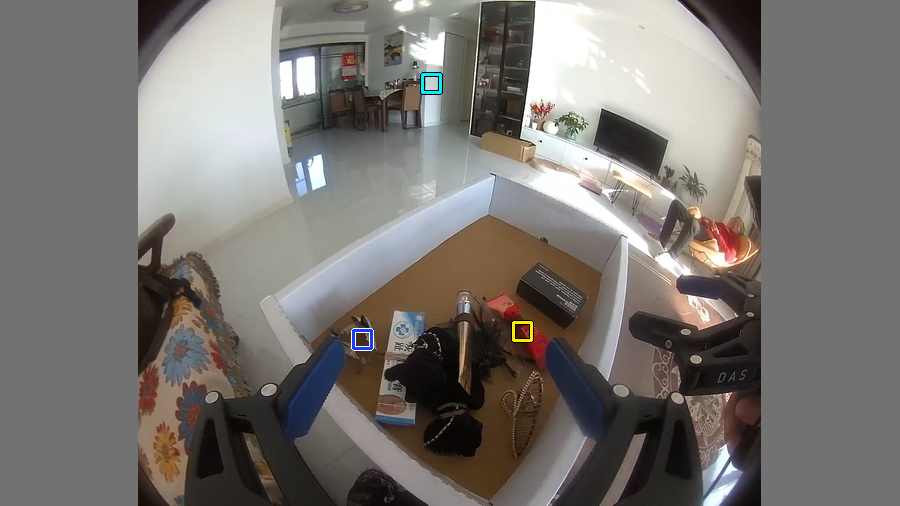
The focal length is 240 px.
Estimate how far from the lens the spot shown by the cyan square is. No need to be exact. 318cm
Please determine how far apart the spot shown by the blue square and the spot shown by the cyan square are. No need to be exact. 439cm
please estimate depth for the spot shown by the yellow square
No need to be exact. 31cm
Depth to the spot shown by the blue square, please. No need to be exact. 29cm
